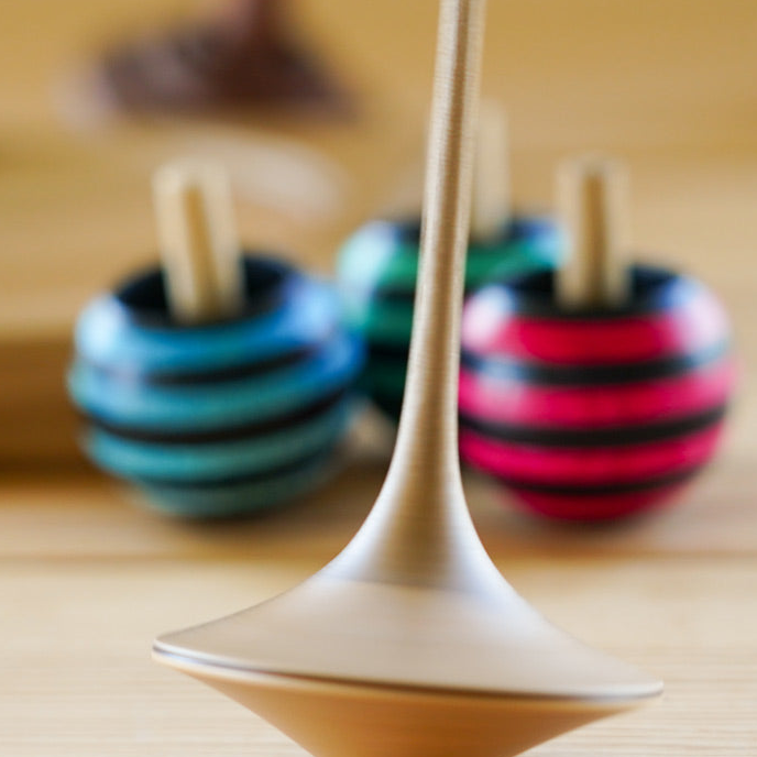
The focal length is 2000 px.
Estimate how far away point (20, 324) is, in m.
0.256
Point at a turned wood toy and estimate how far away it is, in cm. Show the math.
Location: (212, 365)
Opposite edges: (180, 163), (240, 512)
Size in pixels = sqrt((240 - 180)**2 + (512 - 163)**2) = 354 px
Actual size ~ 4.1 cm
Depth = focal length * actual size / size in pixels = 2000 * 4.1 / 354 = 23.2 cm
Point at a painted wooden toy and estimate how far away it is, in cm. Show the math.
Location: (592, 369)
Opposite edges: (585, 519), (606, 163)
Size in pixels = sqrt((606 - 585)**2 + (519 - 163)**2) = 357 px
Actual size ~ 4.0 cm
Depth = focal length * actual size / size in pixels = 2000 * 4.0 / 357 = 22.4 cm
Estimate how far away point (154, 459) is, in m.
0.231
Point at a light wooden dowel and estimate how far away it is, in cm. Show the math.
Location: (198, 241)
Opposite edges: (186, 161), (208, 320)
Size in pixels = sqrt((208 - 186)**2 + (320 - 161)**2) = 161 px
Actual size ~ 1.9 cm
Depth = focal length * actual size / size in pixels = 2000 * 1.9 / 161 = 23.6 cm
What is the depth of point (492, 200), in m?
0.258
